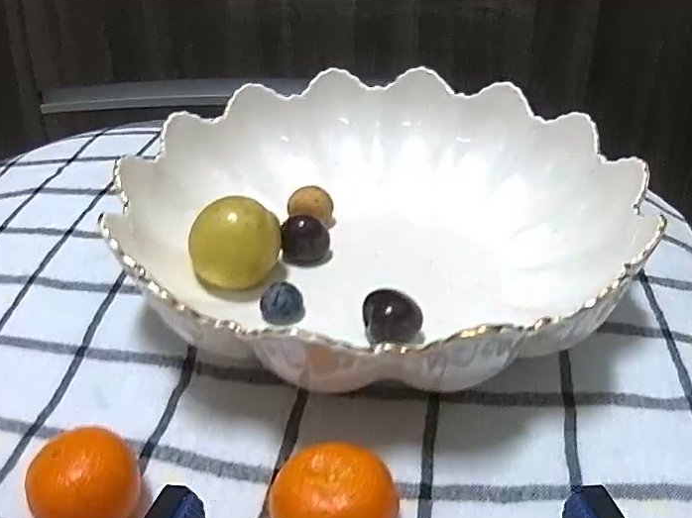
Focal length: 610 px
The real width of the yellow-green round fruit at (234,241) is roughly 47 mm.
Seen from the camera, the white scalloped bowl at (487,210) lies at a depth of 381 mm.
